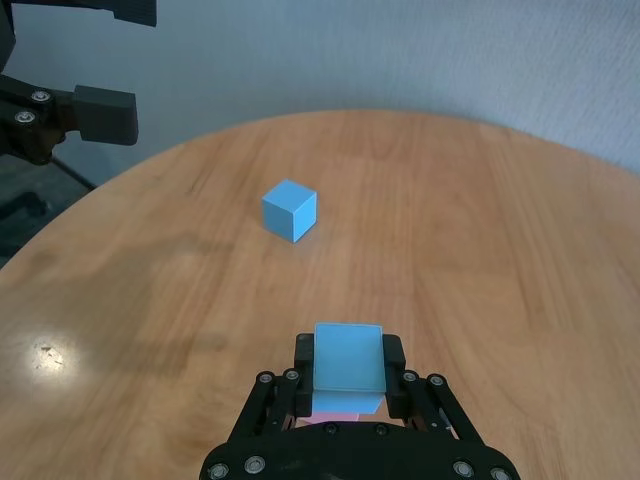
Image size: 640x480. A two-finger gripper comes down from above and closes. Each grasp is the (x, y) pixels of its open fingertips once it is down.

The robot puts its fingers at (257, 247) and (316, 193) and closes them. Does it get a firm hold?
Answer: Yes

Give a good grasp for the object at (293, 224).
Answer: [[277, 243], [323, 208]]

